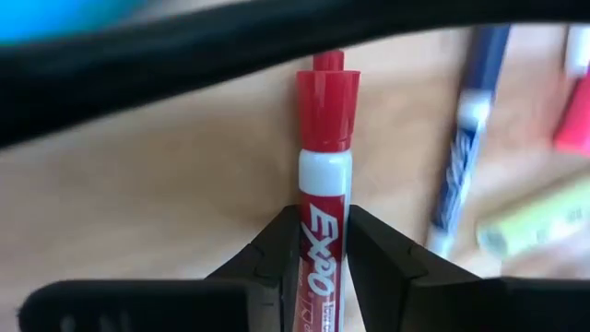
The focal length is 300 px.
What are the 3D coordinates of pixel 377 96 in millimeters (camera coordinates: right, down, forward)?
(28, -25, 105)

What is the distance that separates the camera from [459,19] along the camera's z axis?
0.109m

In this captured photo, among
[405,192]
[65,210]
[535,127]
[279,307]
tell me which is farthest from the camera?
[535,127]

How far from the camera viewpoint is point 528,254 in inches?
6.71

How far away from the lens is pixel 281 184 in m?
0.100

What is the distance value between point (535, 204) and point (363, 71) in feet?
0.425

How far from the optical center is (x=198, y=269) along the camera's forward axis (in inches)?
3.85

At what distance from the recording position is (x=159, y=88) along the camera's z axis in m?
0.078

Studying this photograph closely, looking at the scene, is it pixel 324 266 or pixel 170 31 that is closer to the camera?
pixel 170 31

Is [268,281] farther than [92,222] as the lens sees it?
No

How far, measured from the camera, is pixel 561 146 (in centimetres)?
15.4

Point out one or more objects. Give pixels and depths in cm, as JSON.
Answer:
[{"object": "red-capped Expo marker", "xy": [323, 166], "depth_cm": 8.7}]

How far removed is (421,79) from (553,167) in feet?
0.354

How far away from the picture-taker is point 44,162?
0.073 metres

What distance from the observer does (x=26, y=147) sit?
0.071 m

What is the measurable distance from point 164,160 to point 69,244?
0.034 m

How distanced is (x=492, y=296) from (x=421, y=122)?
0.089 metres

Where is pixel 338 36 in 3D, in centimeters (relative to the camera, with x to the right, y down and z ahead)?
(1.3, -4.2, 9.4)
